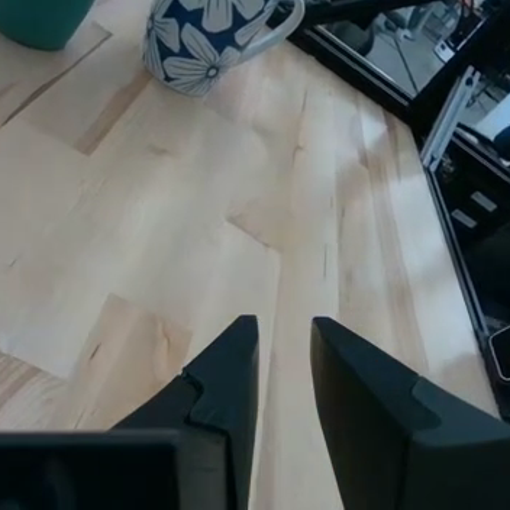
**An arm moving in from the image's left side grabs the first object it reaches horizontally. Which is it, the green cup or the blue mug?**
The green cup

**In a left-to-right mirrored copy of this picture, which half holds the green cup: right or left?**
Right

